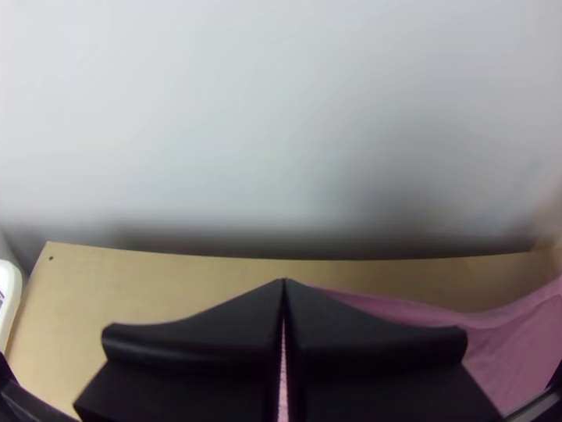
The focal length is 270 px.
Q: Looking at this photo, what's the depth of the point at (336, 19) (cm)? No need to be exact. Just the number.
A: 23
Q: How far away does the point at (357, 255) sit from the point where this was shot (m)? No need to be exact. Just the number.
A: 0.46
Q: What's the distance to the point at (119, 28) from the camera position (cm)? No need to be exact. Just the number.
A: 21
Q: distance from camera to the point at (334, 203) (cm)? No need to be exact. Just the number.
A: 39
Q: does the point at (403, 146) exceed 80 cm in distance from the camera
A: nope
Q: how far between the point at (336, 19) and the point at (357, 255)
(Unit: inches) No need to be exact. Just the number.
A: 15
